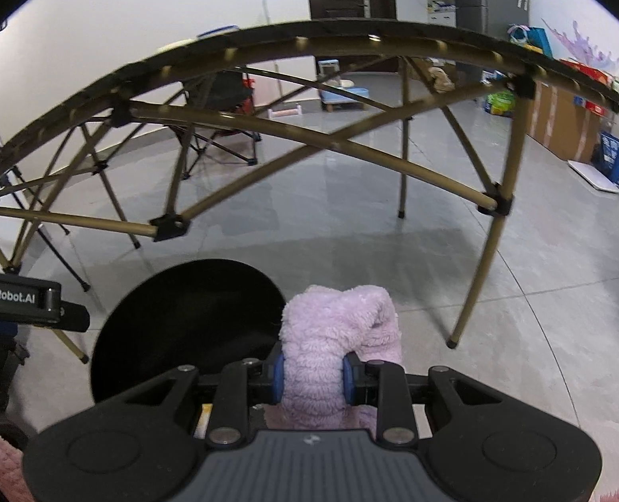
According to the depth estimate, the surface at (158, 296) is 31.7 centimeters from the camera.
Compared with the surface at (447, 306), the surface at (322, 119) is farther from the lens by 105.1 centimeters.
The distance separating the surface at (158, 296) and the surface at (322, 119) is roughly 155.3 centimeters.
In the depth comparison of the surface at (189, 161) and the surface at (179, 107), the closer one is the surface at (179, 107).
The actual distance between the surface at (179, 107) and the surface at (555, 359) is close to 72.9 centimeters.
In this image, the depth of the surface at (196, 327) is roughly 36.7 centimeters.
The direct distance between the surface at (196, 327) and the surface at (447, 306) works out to 47.9 centimeters.
